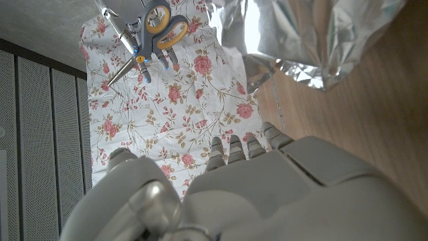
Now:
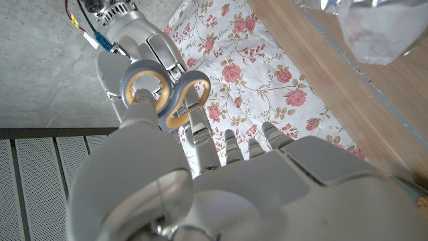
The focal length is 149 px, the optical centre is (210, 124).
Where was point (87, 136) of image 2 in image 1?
[20, 58]
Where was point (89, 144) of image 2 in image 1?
[20, 67]
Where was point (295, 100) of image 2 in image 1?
[243, 112]
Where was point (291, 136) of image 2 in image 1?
[229, 140]
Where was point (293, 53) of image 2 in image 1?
hidden
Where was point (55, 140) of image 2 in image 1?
out of view
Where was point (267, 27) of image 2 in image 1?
hidden
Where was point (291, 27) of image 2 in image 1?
hidden
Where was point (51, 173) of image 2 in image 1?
out of view
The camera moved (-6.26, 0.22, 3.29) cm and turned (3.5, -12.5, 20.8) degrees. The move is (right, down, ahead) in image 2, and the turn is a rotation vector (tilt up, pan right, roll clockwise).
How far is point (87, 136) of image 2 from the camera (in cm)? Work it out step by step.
Match in image 1: (20, 58)
Lens distortion: small, but non-square pixels can throw off triangulation
Depth ~ 137.6 cm
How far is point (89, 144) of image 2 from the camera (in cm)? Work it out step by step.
Match in image 1: (20, 67)
Lens distortion: small, but non-square pixels can throw off triangulation
Depth ~ 136.1 cm
